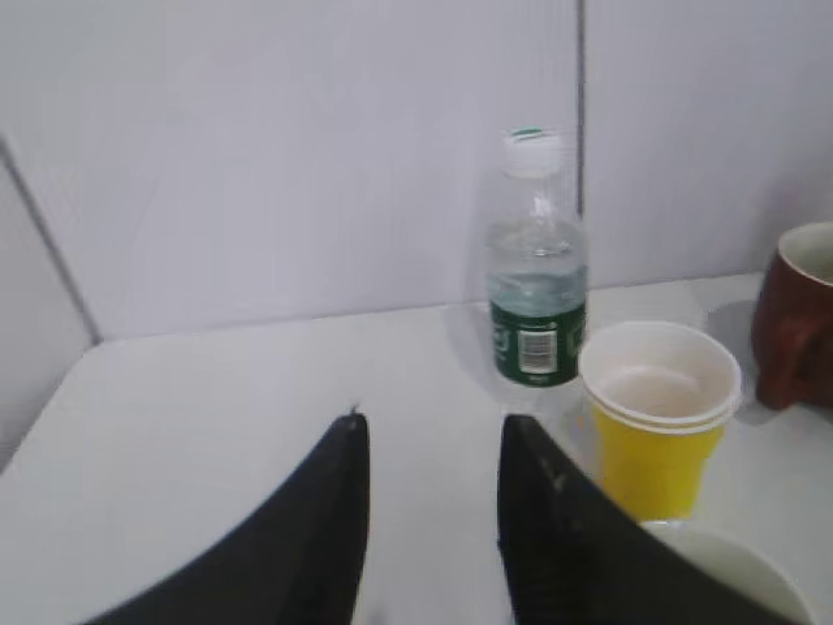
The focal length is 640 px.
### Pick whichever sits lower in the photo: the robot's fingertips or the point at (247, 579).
The point at (247, 579)

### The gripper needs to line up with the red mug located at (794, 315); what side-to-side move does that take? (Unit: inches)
8 inches right

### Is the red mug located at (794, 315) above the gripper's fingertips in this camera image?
Yes

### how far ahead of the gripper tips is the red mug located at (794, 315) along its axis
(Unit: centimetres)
Roughly 23 centimetres

